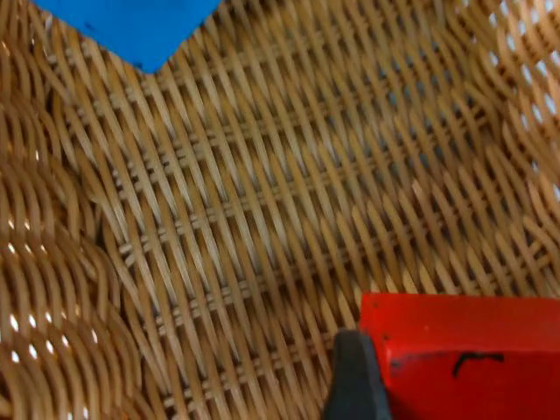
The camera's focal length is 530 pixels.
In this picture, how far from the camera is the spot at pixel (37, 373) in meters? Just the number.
0.124
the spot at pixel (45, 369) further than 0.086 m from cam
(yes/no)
Yes
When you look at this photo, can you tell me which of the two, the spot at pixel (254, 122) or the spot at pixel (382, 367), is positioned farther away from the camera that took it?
spot at pixel (254, 122)
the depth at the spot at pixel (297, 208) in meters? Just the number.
0.171
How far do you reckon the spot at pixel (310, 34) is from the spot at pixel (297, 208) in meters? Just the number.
0.060
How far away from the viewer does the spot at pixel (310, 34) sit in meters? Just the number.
0.180
